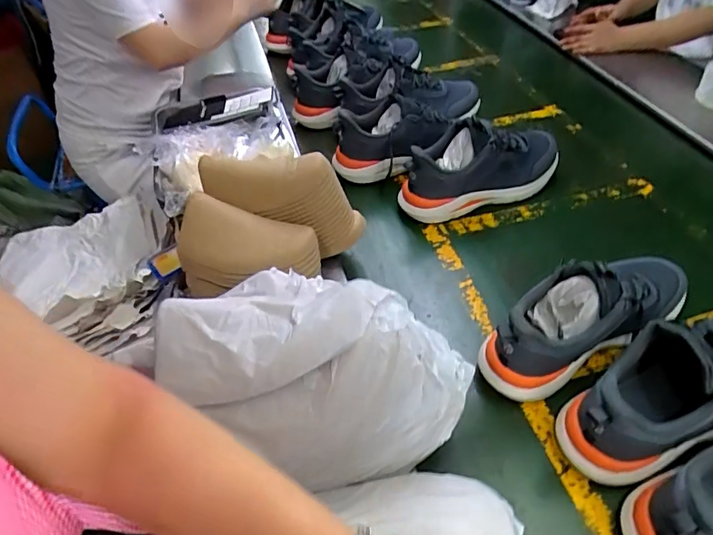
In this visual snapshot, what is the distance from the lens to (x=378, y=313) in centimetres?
42.7

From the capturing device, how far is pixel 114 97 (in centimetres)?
107.4

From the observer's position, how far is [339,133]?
0.920 meters

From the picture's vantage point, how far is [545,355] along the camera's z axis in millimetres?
546

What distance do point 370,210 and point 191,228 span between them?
37.4 centimetres

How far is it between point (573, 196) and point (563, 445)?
507 millimetres

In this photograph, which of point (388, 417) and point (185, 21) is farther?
point (185, 21)

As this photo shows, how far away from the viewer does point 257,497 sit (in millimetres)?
257

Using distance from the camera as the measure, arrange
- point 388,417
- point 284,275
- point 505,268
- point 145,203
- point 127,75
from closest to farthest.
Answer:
point 388,417, point 284,275, point 505,268, point 145,203, point 127,75

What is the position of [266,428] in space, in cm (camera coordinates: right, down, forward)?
(-7.9, 14.0, 41.1)

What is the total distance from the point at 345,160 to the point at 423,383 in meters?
0.574

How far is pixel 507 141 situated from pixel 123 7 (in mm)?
759

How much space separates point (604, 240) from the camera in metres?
0.829

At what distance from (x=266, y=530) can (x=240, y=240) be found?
44.3cm

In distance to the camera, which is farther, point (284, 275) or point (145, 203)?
point (145, 203)

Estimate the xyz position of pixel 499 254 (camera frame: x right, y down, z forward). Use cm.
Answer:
(24.6, -2.2, 81.1)

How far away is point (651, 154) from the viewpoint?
940 millimetres

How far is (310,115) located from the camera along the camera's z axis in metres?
1.072

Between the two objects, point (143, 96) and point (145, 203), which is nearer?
point (145, 203)

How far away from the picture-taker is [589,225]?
856 mm

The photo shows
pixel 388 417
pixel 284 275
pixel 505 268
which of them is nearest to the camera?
pixel 388 417

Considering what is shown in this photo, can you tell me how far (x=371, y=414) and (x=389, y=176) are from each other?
607mm

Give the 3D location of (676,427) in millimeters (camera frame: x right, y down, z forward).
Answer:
(327, 163, 485)
